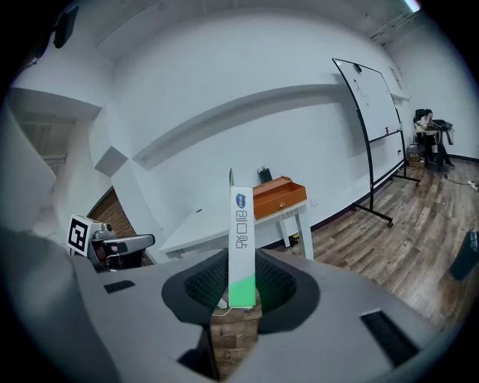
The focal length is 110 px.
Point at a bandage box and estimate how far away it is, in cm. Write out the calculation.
Pixel: (241, 243)
Endpoints: (228, 242), (255, 242)
Span in the image = 255 - 228 = 27 px
Real span ≈ 2.3 cm
Depth = focal length * real span / span in the image = 110 * 2.3 / 27 = 9.4 cm
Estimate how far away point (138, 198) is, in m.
0.88
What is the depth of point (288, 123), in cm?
99.0
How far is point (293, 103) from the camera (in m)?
0.94
